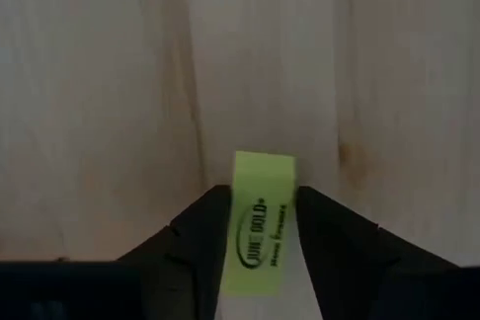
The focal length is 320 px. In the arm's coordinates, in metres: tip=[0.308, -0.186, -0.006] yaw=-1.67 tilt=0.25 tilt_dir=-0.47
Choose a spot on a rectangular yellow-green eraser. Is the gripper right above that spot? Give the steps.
Rectangular yellow-green eraser: pixel (263, 184)
Going straight down, the gripper lands at: (267, 204)
Offset right in the image ~ -0.002 m
Offset up in the image ~ 0.009 m
Image right, in the arm's axes = (cos(yaw), sin(yaw)) = (cos(-1.67), sin(-1.67)) = (-0.099, -0.995)
Image up, in the arm's axes = (-sin(yaw), cos(yaw)) = (0.995, -0.099)
Move = offset right * image right + offset up * image up = -0.002 * (-0.099, -0.995) + 0.009 * (0.995, -0.099) = (0.009, 0.001) m
New position = tip + move = (0.308, -0.186) + (0.009, 0.001) = (0.317, -0.185) m
Distance to move = sqrt(0.009**2 + 0.001**2) = 0.009 m
Lined up (within 0.02 m)? 0.009 < 0.02, so yes
